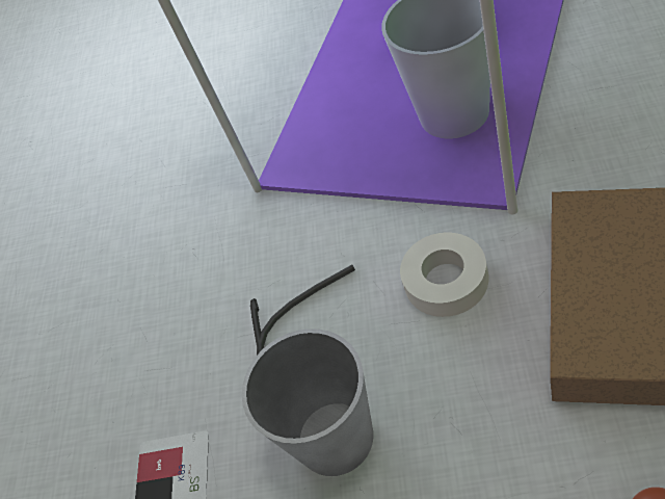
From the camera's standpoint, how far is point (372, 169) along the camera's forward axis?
0.69 meters

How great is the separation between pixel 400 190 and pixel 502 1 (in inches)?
9.90

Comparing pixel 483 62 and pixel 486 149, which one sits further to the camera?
pixel 486 149

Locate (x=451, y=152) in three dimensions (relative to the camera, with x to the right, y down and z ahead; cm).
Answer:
(10.2, -8.3, 67.9)

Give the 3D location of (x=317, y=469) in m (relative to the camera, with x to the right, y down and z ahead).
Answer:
(-0.010, 0.145, 0.523)

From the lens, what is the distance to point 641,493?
1.490ft

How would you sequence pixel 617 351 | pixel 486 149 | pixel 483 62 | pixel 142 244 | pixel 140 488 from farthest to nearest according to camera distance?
pixel 142 244 → pixel 486 149 → pixel 483 62 → pixel 140 488 → pixel 617 351

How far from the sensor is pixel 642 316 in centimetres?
51.1

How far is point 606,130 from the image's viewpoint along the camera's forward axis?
65.7cm

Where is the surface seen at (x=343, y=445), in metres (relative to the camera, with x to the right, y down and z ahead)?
(0.007, 0.122, 0.492)

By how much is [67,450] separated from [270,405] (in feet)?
0.61

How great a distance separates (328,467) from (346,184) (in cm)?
26.3

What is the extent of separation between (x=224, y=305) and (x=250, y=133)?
0.20 metres

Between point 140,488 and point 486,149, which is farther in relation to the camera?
point 486,149

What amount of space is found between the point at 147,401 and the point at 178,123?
31.4 cm

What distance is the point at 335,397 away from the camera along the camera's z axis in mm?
559

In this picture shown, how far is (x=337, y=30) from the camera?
82.2 cm

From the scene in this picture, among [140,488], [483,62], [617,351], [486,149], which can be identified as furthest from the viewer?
[486,149]

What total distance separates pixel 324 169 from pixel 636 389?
0.33 meters

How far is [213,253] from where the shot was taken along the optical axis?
0.69m

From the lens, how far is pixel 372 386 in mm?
570

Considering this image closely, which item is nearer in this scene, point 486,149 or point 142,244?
point 486,149

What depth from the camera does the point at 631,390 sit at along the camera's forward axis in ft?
1.63
